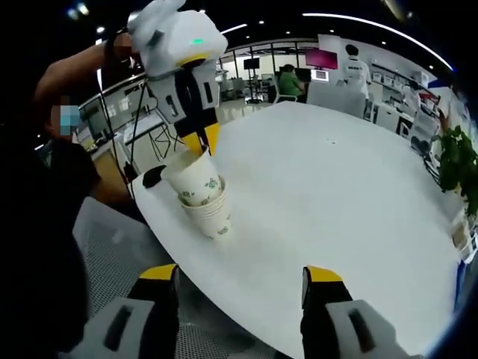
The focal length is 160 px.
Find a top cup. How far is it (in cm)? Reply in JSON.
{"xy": [191, 175], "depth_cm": 18.9}
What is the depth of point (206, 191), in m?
0.211
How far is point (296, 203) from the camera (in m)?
0.319
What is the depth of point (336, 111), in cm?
81.9
